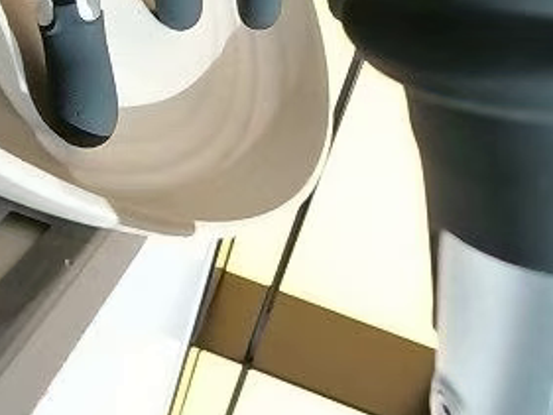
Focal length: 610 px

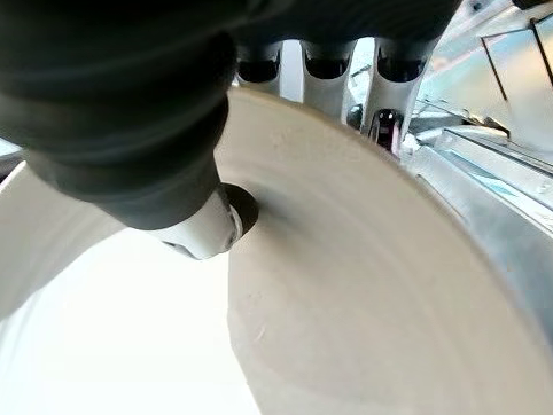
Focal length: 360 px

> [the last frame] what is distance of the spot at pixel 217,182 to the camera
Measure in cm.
8.7
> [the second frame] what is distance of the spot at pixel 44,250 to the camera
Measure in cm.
15.6
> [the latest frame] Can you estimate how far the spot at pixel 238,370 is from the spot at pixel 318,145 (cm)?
8.5
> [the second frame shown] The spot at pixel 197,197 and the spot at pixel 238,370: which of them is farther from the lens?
spot at pixel 238,370
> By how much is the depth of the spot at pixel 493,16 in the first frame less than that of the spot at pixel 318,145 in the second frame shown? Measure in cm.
4.5
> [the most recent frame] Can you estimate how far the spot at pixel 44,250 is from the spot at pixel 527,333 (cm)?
17.5
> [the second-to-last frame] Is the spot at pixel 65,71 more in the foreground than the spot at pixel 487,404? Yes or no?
no
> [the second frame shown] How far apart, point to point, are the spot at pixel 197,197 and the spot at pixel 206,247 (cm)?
2.8
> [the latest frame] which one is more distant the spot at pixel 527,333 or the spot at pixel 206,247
spot at pixel 206,247
